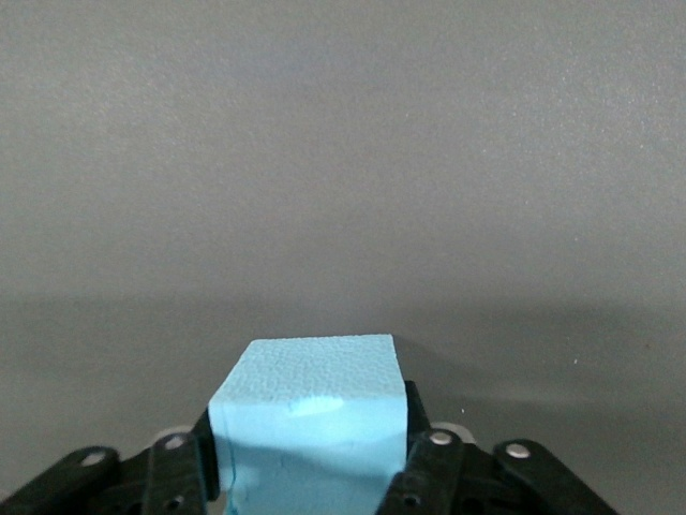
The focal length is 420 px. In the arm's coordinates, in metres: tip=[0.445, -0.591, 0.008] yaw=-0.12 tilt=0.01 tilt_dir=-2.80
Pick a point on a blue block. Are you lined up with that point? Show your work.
Blue block: pixel (309, 424)
Going straight down, the gripper lands at: (320, 419)
Offset right in the image ≈ 0.001 m
Offset up in the image ≈ 0.018 m
Image right, in the arm's axes = (cos(yaw), sin(yaw)) = (cos(-0.12), sin(-0.12)) = (0.993, -0.120)
Image up, in the arm's axes = (-sin(yaw), cos(yaw)) = (0.120, 0.993)
Move = offset right × image right + offset up × image up = 0.001 × (0.993, -0.120) + 0.018 × (0.120, 0.993) = (0.003, 0.018) m
Target = tip + move = (0.445, -0.591) + (0.003, 0.018) = (0.448, -0.573) m
Distance to move = √(0.003² + 0.018²) = 0.018 m
Lined up (within 0.02 m)? 0.018 < 0.02, so yes
